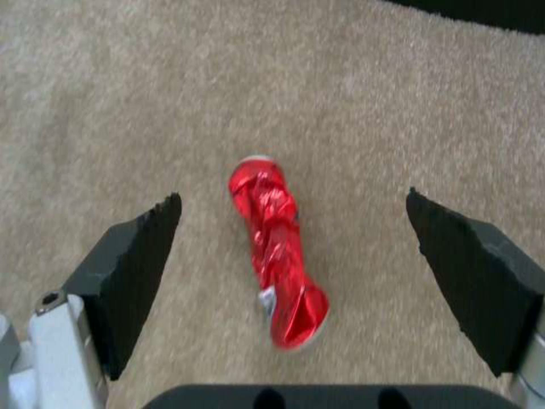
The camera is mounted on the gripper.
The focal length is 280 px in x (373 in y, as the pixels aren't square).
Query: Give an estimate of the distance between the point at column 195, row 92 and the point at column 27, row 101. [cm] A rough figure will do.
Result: It's about 21 cm.
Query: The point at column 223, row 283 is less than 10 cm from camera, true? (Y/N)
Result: N
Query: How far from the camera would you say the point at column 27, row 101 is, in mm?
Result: It's roughly 341 mm from the lens.
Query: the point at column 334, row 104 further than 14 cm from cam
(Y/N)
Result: Y
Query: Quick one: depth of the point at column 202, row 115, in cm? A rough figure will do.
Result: 33 cm, roughly.
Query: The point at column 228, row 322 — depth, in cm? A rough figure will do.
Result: The point at column 228, row 322 sits about 27 cm away.
